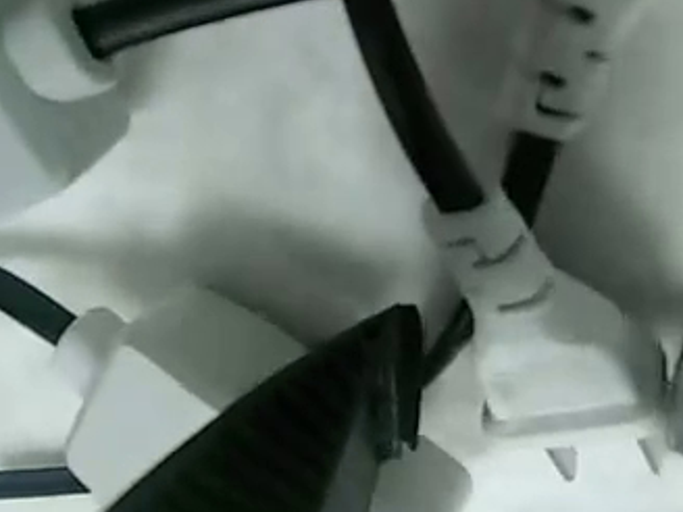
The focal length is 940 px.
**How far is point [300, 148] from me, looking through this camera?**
11.7 cm

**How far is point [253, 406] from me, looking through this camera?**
11.1 cm

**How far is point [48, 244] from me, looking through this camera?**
13.8 cm

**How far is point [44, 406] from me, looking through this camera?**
15.7 cm

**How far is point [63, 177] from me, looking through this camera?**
10.7 cm

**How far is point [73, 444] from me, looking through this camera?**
12.8 cm

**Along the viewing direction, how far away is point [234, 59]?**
11.3 cm

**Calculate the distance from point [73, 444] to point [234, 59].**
5.4 cm

